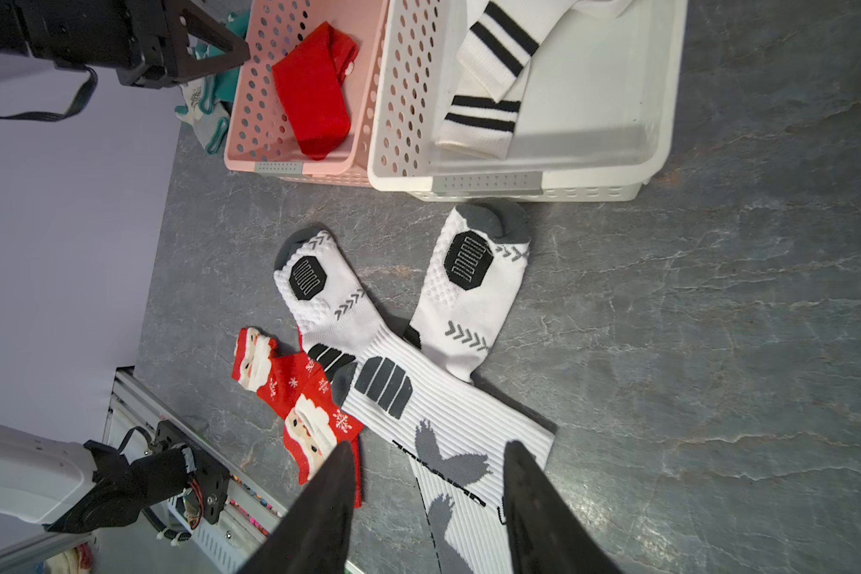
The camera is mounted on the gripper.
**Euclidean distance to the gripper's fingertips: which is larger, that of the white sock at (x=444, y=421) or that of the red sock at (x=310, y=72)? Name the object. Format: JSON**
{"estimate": "red sock"}

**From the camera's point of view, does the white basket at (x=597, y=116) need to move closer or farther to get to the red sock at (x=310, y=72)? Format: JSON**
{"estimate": "farther"}

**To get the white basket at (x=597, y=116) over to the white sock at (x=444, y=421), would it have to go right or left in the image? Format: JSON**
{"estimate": "left"}

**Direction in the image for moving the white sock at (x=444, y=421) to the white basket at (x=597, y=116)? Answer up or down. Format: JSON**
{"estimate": "up"}

